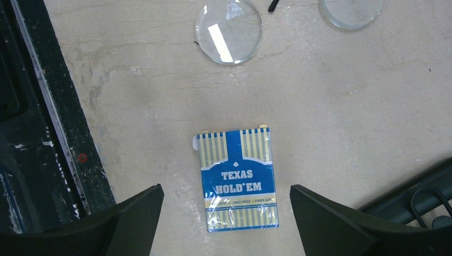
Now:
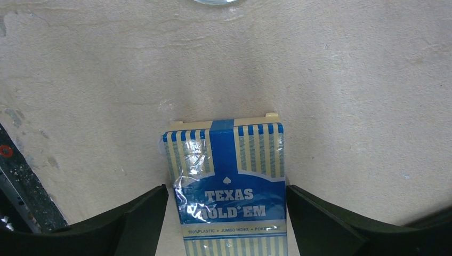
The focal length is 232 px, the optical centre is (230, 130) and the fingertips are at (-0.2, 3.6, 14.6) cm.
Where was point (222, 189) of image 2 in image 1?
[232, 170]
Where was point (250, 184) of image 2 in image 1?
[250, 166]
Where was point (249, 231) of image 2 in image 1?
[250, 203]
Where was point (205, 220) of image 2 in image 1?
[221, 194]
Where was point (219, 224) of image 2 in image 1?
[230, 198]
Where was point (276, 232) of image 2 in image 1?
[269, 203]
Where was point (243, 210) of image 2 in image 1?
[246, 186]
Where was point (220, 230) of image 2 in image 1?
[231, 202]
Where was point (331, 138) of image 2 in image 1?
[302, 141]
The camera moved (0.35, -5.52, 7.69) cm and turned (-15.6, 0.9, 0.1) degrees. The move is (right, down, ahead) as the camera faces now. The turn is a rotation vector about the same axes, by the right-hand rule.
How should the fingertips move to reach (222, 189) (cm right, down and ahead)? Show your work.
Match in image 1: (232, 170)
Lens distortion: small
Without the rotation = (232, 170) rotated by (15.6, -0.9, -0.1) degrees = (228, 106)
Disparity in y = 106 − 189 = -83 px
Pixels from centre = 106 − 130 = -24 px
Depth = (focal length × move down − pixels from centre × move ahead) / disparity = (232 × (-5.52) − (-24) × 7.69) / (-83) = (-1280.64 − (-184.56)) / (-83) = -1096.08 / (-83) = 13.2 cm
Right of the camera = (x − centre x) × depth / focal length = (222 − 230) × 13.2 / 232 = -0.5 cm
Down from the camera = (y − centre y) × depth / focal length = (189 − 130) × 13.2 / 232 = 3.4 cm
From the fingertips = (right, down, depth) − fingertips = (-0.5, 3.4, 13.2) − (-0.2, 3.6, 14.6) = (-0.3, -0.2, -1.4) cm
If I closed now, would that point be between the fingertips? maybe
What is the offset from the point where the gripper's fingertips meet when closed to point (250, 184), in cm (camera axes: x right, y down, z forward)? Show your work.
Match in image 1: (250, 166)
Lens distortion: small
Without the rotation = (250, 166) rotated by (15.6, -0.9, -0.1) degrees = (246, 102)
Disparity in y = 102 − 184 = -82 px
Pixels from centre = 102 − 130 = -28 px
Depth = (focal length × move down − pixels from centre × move ahead) / disparity = (232 × (-5.52) − (-28) × 7.69) / (-82) = (-1280.64 − (-215.32)) / (-82) = -1065.32 / (-82) = 13.0 cm
Right of the camera = (x − centre x) × depth / focal length = (250 − 230) × 13.0 / 232 = 1.1 cm
Down from the camera = (y − centre y) × depth / focal length = (184 − 130) × 13.0 / 232 = 3.0 cm
From the fingertips = (right, down, depth) − fingertips = (1.1, 3.0, 13.0) − (-0.2, 3.6, 14.6) = (1.3, -0.6, -1.6) cm
If I closed now, would that point be between the fingertips? maybe
